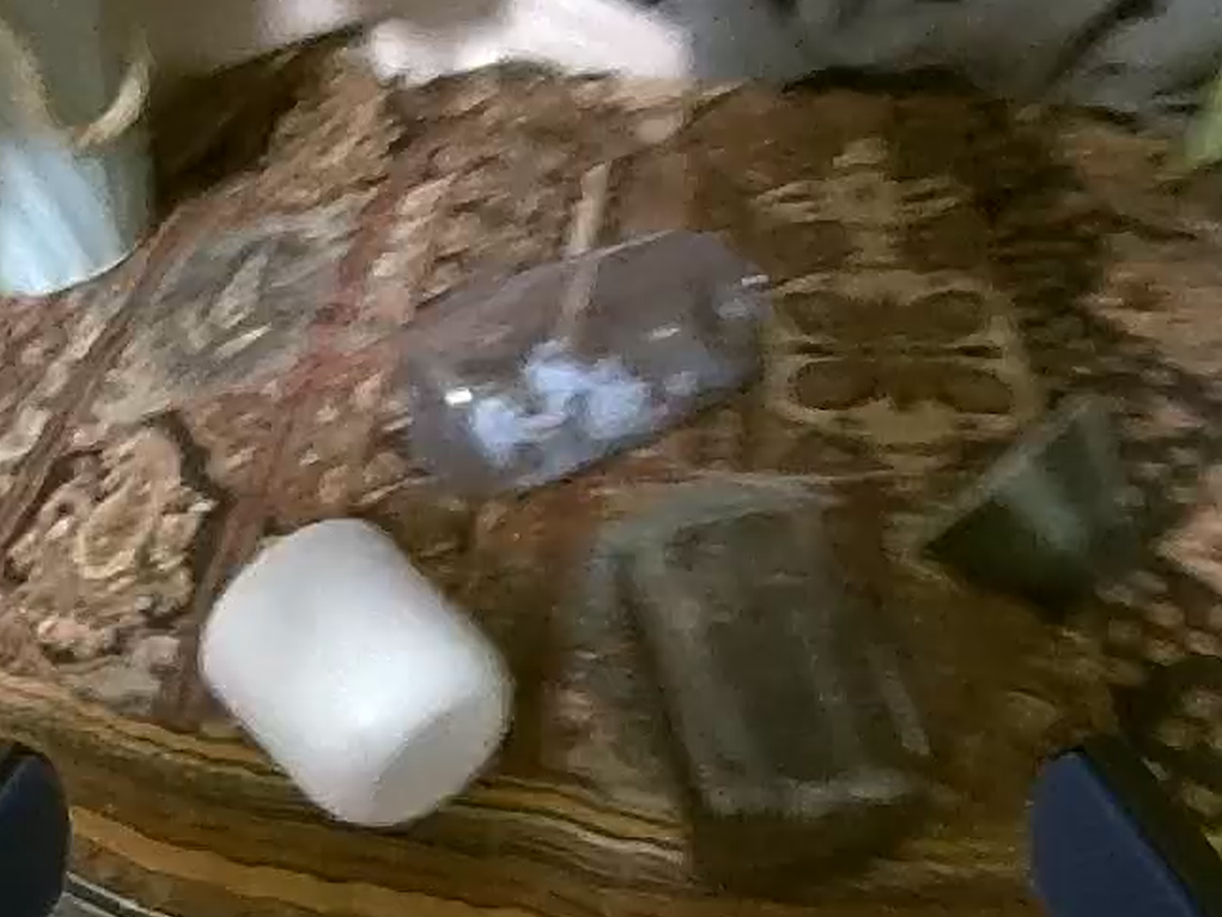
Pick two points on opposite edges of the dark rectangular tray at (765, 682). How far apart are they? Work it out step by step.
True size ≈ 6.1 cm
Opposite edges: (657, 708), (887, 647)
Size in pixels = √((887 − 657)² + (708 − 647)²) = 238 px
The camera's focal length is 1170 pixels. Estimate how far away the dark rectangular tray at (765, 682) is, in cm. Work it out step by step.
Distance = focal length × true size ÷ size in pixels = 1170 × 6.1 ÷ 238 = 30.0 cm
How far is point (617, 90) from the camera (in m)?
0.57
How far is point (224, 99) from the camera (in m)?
0.60
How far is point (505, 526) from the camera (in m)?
0.40
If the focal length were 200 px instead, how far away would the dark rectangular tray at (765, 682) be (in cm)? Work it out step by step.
Distance = focal length × true size ÷ size in pixels = 200 × 6.1 ÷ 238 = 5.1 cm
